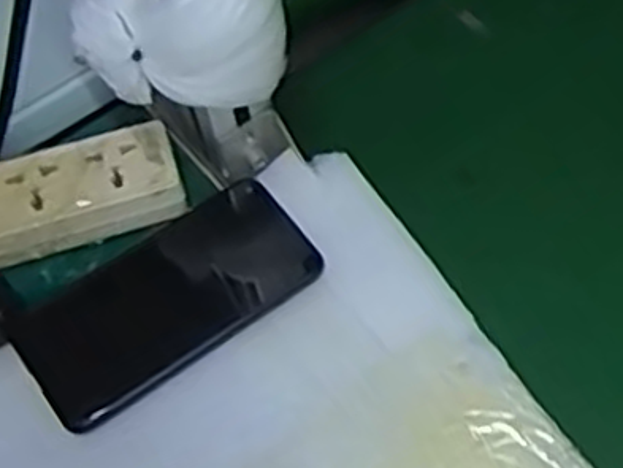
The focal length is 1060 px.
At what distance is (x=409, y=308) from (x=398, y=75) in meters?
0.162

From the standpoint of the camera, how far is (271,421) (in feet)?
1.747

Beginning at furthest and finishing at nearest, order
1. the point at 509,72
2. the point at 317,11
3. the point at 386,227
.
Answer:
the point at 317,11
the point at 509,72
the point at 386,227

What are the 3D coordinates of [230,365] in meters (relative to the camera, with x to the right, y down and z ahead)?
(-0.042, 0.068, 0.548)

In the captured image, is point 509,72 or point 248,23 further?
point 509,72

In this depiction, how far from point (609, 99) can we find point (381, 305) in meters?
0.254

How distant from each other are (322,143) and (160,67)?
11.4 centimetres

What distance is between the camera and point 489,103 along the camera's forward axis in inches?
26.76

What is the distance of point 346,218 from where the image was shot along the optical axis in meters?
0.586

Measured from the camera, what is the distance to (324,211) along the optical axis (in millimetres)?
589

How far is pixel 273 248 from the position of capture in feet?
2.229

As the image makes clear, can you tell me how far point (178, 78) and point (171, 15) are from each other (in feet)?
0.116

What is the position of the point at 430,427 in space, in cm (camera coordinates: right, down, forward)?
(5.9, 9.6, 52.1)

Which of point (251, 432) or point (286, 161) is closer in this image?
point (251, 432)

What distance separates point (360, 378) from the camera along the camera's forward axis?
0.539m

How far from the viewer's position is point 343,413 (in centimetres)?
52.9

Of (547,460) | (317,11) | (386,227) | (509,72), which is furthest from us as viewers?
(317,11)

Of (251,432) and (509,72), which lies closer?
(251,432)

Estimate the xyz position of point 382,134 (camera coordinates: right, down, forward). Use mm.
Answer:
(43, -60, 631)

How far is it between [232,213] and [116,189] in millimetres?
84

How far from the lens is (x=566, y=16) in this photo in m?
0.697

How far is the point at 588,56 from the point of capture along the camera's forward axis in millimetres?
697

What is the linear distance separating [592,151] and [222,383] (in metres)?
0.315
